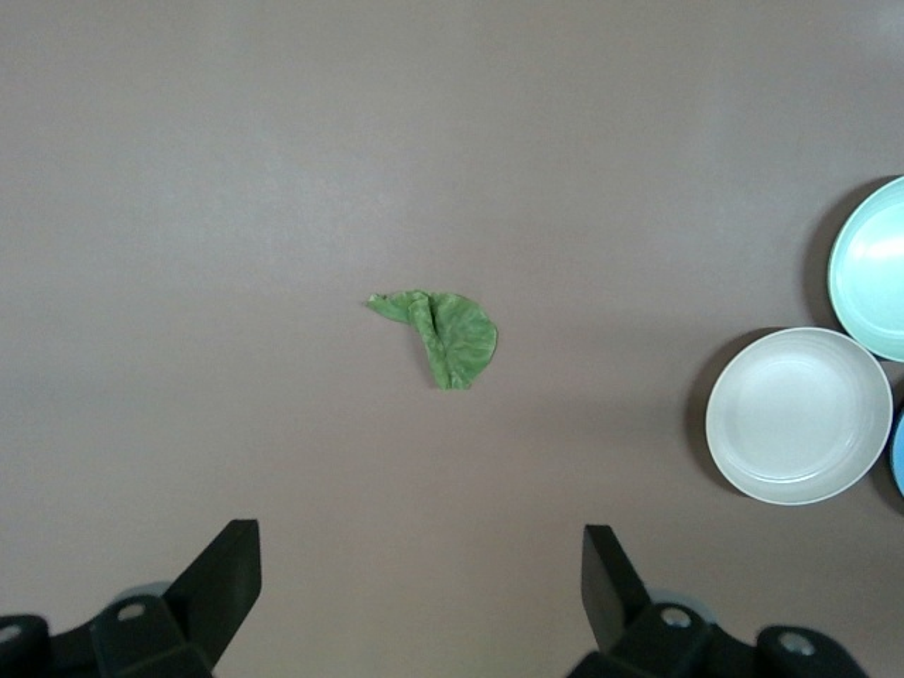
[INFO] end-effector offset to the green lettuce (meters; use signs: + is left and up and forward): (+0.00, +0.03, +0.44)
